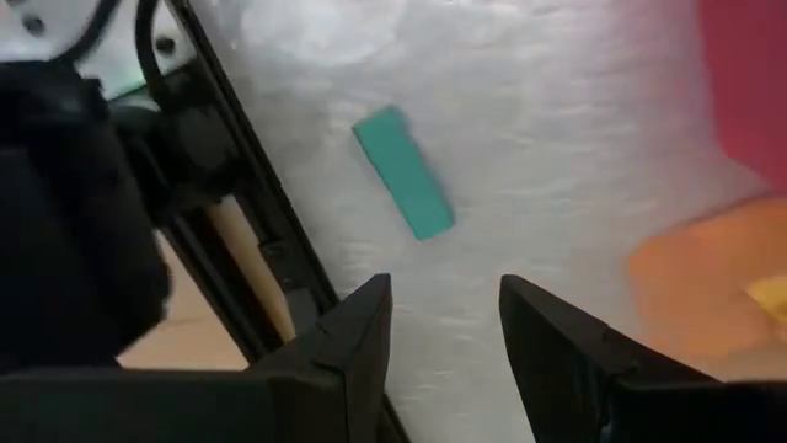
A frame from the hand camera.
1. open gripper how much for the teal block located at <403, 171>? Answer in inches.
About 1.0 in.
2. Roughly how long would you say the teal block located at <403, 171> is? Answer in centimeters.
About 7.6 cm.
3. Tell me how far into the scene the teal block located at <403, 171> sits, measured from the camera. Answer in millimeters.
About 215 mm.
